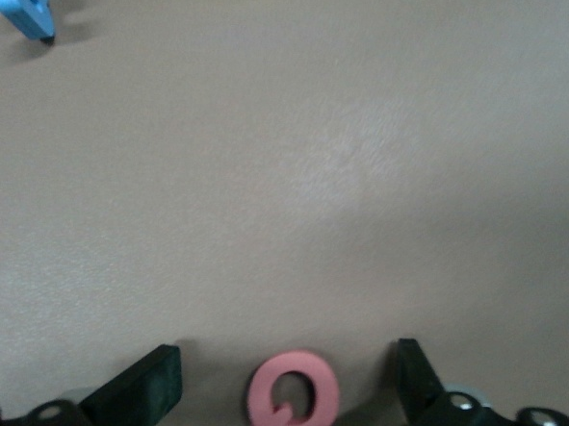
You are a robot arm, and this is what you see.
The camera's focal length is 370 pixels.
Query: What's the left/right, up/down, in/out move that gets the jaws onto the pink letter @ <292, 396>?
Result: Right by 0.1 in, down by 0.1 in and back by 1.0 in
